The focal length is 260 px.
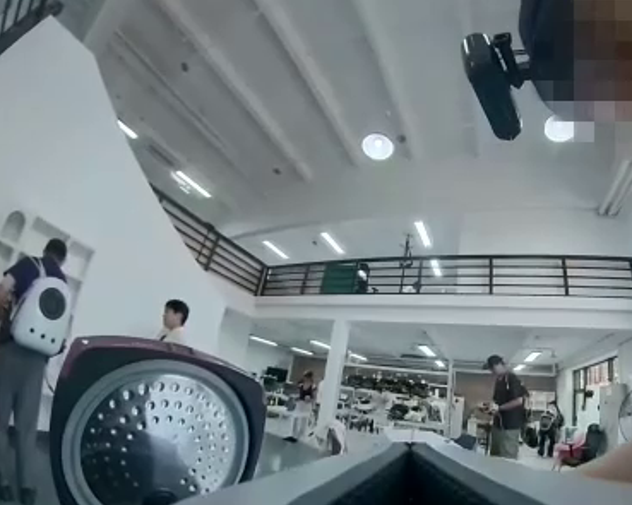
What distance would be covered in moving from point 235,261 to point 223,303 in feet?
7.790

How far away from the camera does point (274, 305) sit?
5.711m

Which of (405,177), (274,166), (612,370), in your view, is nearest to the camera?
(612,370)

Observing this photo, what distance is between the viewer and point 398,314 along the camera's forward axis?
3.990 meters

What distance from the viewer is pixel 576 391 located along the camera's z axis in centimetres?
328.8

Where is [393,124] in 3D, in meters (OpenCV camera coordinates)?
(1.481, -2.816, 5.356)

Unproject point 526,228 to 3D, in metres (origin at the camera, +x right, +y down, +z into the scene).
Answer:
(3.745, -0.650, 3.784)

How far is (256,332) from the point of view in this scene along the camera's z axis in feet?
27.191

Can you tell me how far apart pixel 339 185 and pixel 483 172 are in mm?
3469

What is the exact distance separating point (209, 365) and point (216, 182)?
28.313 feet

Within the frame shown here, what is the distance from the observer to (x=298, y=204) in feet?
24.273

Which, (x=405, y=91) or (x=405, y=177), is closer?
(x=405, y=91)

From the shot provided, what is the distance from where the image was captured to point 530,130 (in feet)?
12.435

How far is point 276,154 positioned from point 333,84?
236.3 centimetres

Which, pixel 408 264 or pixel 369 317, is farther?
pixel 408 264

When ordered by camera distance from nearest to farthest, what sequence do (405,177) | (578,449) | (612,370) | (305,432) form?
(578,449) → (612,370) → (305,432) → (405,177)

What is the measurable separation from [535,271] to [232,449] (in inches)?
184.24

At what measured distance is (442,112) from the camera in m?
4.556

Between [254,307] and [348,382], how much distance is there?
9.546 ft

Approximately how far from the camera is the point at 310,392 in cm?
536.6

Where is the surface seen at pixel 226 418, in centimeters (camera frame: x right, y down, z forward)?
(-13.1, 20.8, 30.8)

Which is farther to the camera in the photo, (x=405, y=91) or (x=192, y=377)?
(x=405, y=91)

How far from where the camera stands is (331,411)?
156.22 inches
